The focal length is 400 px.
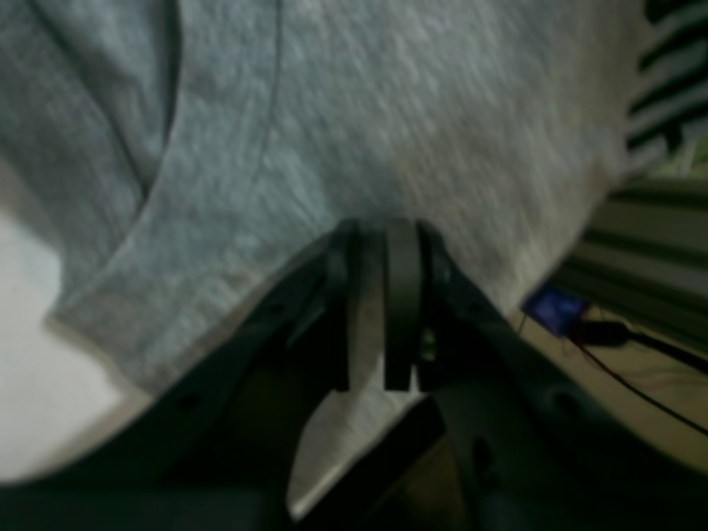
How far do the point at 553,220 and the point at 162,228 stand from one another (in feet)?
0.435

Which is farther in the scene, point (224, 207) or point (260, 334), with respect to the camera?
point (224, 207)

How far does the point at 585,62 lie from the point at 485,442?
0.130 metres

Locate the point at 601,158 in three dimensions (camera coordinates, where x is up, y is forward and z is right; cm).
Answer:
(4.1, 14.7, 9.5)

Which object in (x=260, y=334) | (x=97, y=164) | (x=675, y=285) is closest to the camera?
(x=260, y=334)

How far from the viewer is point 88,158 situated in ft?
0.347

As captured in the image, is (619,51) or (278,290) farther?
(619,51)

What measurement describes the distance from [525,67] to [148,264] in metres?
0.129

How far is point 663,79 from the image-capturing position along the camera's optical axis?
0.139m

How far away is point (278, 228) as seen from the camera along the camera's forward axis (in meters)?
0.123

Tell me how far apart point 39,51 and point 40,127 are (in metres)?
0.017

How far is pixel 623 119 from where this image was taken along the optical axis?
0.145 m

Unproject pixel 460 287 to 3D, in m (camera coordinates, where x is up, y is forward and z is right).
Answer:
(-0.005, 0.089, 0.024)

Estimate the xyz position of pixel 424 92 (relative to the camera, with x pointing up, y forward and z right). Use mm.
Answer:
(52, 121, 22)

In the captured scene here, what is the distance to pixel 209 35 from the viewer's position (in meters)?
0.101

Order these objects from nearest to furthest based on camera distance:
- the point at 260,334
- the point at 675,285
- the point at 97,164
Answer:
the point at 260,334 < the point at 97,164 < the point at 675,285

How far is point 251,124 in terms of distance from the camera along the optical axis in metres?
0.111

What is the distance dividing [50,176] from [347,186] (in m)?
0.077

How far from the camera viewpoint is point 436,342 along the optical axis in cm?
9.2

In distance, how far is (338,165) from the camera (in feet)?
0.401

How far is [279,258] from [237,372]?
62 mm

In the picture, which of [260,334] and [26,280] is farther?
[26,280]

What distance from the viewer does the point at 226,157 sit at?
11.1 cm
